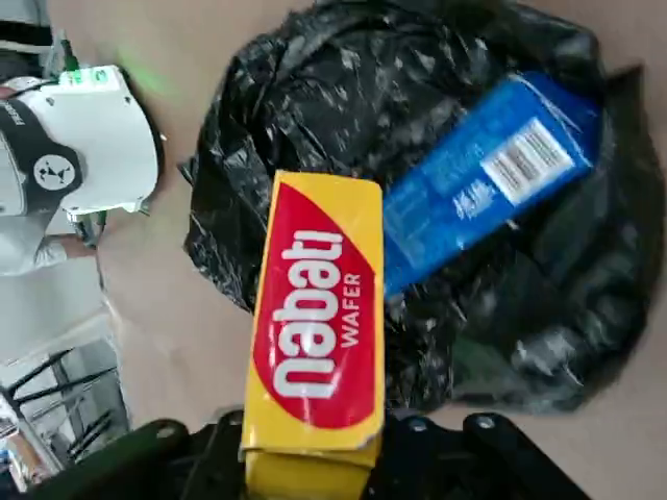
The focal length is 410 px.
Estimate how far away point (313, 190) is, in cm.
10.6
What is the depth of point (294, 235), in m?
0.099
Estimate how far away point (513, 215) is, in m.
0.207
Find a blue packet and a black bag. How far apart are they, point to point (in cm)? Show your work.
Blue packet: at (526, 141), depth ≈ 18.8 cm
Black bag: at (526, 322), depth ≈ 19.8 cm
Offset across the image ≈ 8.7 cm
Depth offset = 19.8 - 18.8 = 1.0 cm
Straight-line distance = √(offset across the image² + depth offset²) = √(8.7² + 1.0²) = 8.8 cm
